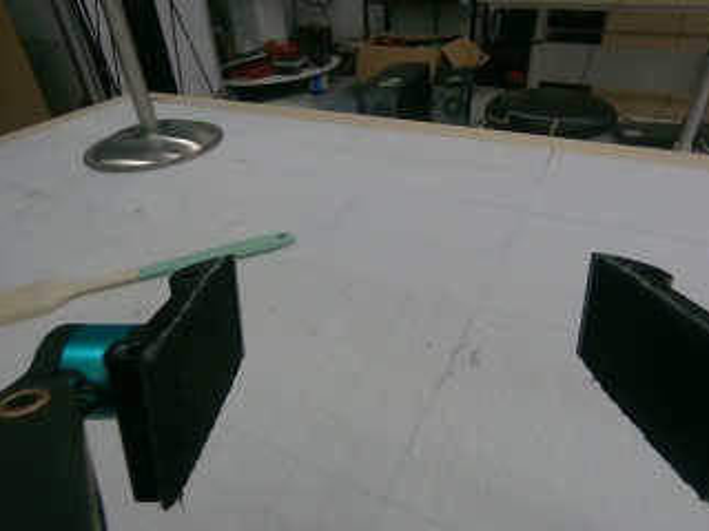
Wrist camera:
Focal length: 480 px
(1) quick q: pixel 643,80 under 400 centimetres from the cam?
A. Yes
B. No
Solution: A.
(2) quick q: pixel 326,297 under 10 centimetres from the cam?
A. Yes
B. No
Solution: B.
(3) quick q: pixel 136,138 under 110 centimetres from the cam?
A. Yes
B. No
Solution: A.
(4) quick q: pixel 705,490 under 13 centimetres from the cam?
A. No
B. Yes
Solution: B.
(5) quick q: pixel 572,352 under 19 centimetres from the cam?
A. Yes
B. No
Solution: B.
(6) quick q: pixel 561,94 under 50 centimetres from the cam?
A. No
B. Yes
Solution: A.
